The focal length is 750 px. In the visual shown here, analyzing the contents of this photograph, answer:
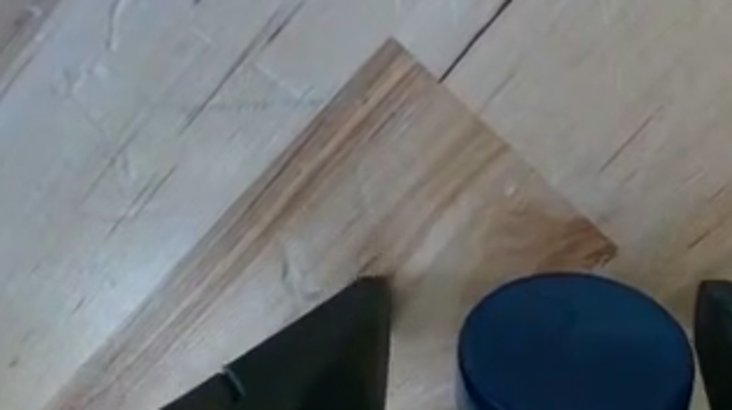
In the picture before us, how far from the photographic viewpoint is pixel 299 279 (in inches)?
3.91

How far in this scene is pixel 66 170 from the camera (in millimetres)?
96

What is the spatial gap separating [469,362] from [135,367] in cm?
5.0

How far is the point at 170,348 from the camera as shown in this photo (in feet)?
0.35

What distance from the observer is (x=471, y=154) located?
90 millimetres

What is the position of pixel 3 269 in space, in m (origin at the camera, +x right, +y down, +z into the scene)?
(-0.045, 0.008, 0.102)

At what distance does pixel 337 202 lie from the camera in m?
0.09

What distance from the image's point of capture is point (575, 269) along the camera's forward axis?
0.313 feet

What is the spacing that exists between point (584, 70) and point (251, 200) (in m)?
0.04

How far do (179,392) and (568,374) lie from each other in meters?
0.06

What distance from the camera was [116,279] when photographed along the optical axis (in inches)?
4.00

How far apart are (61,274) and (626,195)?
0.07 meters

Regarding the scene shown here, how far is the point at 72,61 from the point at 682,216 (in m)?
0.07

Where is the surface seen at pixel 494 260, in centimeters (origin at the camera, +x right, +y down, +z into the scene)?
(1.7, 0.7, 9.6)

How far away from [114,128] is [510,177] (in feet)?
0.15

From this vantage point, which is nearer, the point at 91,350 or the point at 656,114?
the point at 656,114

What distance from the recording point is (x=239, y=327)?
0.339 feet

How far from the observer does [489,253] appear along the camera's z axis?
95 mm

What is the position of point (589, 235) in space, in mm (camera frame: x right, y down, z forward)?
(29, 4, 93)
